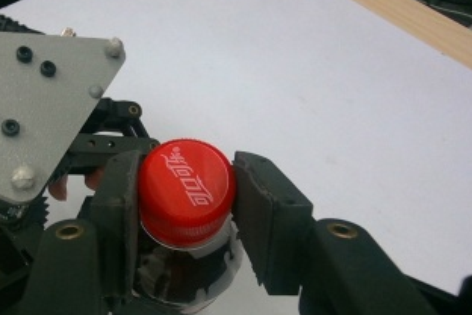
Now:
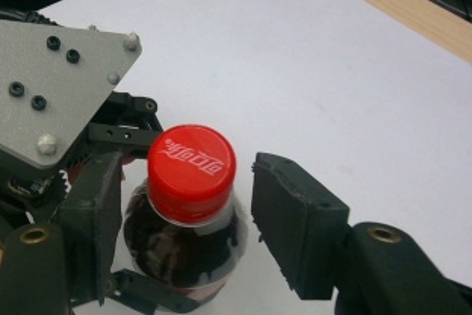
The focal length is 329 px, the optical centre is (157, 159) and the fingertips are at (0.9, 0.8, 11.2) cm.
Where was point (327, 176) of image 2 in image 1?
[311, 168]
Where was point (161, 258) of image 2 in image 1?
[155, 277]
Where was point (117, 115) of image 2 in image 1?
[98, 122]
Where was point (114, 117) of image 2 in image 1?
[95, 124]
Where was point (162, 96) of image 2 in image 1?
[142, 94]
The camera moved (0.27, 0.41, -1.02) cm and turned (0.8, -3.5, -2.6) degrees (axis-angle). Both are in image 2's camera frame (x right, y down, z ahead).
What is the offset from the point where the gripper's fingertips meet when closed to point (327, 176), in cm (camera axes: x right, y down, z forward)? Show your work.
Match in image 1: (311, 168)
Lens distortion: small
Without the rotation = (311, 168) rotated by (-0.8, 3.5, 2.6) degrees = (336, 181)
Shift in x = 336 − 327 = 9 px, too small to triangulate
Depth by eye ≈ 30.9 cm
Right of the camera = (x − centre x) × depth ÷ focal length = (327 − 157) × 30.9 ÷ 329 = 16.0 cm
Down from the camera = (y − centre y) × depth ÷ focal length = (176 − 159) × 30.9 ÷ 329 = 1.6 cm
Offset = (right, down, depth) − fingertips = (16.0, 1.6, 30.9) − (0.9, 0.8, 11.2) = (15.1, 0.8, 19.7) cm
Between the fingers? no
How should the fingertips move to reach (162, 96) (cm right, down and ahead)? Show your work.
Match in image 1: (142, 94)
Lens distortion: small
Without the rotation = (142, 94) rotated by (-0.8, 3.5, 2.6) degrees = (165, 99)
Shift in x = 165 − 162 = 3 px, too small to triangulate
Depth by eye ≈ 36.7 cm
Right of the camera = (x − centre x) × depth ÷ focal length = (162 − 157) × 36.7 ÷ 329 = 0.6 cm
Down from the camera = (y − centre y) × depth ÷ focal length = (96 − 159) × 36.7 ÷ 329 = -7.0 cm
Offset = (right, down, depth) − fingertips = (0.6, -7.0, 36.7) − (0.9, 0.8, 11.2) = (-0.3, -7.8, 25.5) cm
Between the fingers? no
